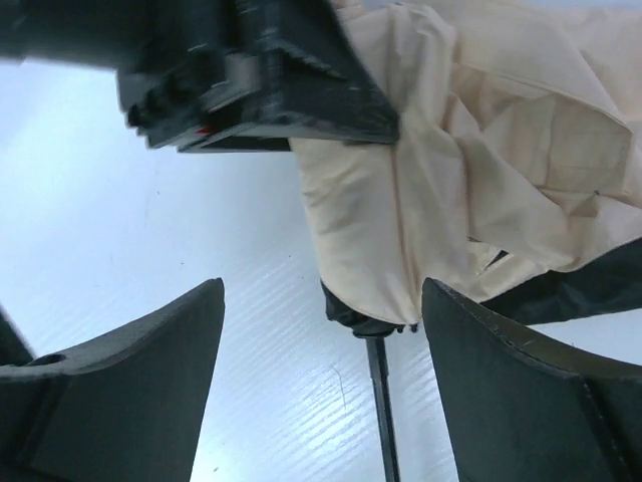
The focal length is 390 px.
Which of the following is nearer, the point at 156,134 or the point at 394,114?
the point at 156,134

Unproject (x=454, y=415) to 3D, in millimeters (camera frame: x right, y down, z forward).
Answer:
(40, 54, 120)

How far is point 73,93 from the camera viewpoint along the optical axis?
265mm

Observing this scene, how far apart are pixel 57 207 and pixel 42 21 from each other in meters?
0.202

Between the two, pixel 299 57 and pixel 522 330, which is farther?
pixel 299 57

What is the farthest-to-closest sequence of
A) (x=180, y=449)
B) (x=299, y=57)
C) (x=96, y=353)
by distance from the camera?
(x=299, y=57)
(x=180, y=449)
(x=96, y=353)

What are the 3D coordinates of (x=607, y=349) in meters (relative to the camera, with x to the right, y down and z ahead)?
(0.155, 0.061, 0.212)

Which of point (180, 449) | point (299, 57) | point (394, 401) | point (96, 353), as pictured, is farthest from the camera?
point (394, 401)

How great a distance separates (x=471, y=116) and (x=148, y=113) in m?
0.143

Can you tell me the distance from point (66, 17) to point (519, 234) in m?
0.186

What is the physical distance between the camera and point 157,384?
9.3cm

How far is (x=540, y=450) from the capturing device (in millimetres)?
72

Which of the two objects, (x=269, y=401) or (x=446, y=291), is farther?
(x=269, y=401)

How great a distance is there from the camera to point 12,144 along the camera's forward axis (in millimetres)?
276

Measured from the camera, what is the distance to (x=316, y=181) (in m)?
0.196

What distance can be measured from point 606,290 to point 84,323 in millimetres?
325

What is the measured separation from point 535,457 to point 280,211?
193 millimetres

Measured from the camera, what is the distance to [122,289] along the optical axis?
26.6 cm

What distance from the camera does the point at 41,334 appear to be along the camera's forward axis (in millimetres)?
279

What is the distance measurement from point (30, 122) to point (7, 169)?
3.9 cm

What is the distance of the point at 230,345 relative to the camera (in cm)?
25.4

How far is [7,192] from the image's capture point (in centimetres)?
27.9

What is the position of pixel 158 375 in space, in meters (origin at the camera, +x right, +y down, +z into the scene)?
(-0.040, 0.033, 0.094)
